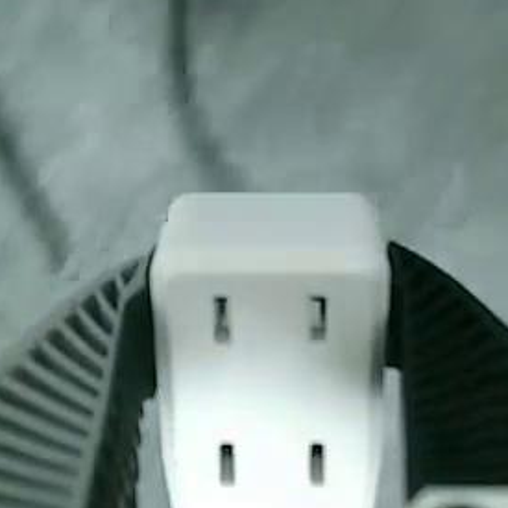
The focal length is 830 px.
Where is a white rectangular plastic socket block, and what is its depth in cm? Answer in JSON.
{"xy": [268, 281], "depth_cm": 10.8}
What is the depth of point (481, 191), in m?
0.23
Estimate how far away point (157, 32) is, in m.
0.22
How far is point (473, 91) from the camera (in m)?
0.22
